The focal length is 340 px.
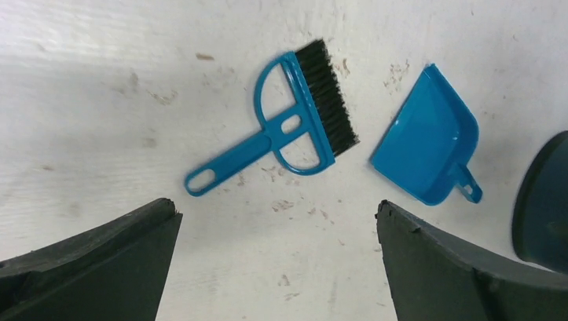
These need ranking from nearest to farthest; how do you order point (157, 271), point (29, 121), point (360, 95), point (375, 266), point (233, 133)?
point (157, 271) < point (29, 121) < point (233, 133) < point (360, 95) < point (375, 266)

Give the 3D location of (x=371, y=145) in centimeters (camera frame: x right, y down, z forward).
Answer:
(8.9, -1.5, 34.4)

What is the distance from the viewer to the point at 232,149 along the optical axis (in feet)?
0.88

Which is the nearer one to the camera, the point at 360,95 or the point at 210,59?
the point at 210,59

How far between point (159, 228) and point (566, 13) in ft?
1.98

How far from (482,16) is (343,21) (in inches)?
7.88

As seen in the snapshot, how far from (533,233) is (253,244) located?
18.04 inches

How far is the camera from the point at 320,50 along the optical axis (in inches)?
11.28

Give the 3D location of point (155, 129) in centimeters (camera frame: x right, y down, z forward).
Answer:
(-9.0, -2.2, 23.9)

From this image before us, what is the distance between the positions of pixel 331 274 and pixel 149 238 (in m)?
0.27

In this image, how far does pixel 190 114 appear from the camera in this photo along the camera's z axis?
0.25 meters

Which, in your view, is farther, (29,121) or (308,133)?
(308,133)

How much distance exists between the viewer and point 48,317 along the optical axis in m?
0.07

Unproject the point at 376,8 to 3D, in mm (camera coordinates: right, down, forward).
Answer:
(84, -138, 308)

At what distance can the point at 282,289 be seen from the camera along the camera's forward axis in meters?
0.33

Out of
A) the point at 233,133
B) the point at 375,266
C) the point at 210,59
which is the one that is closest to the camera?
the point at 210,59

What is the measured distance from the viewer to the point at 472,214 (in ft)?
1.53

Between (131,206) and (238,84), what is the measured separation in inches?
4.68

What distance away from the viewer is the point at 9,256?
21.2cm

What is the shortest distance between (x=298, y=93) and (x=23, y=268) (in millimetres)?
237

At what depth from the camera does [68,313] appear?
7.7 centimetres

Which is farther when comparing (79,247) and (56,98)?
(56,98)

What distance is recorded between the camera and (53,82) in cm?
20.5
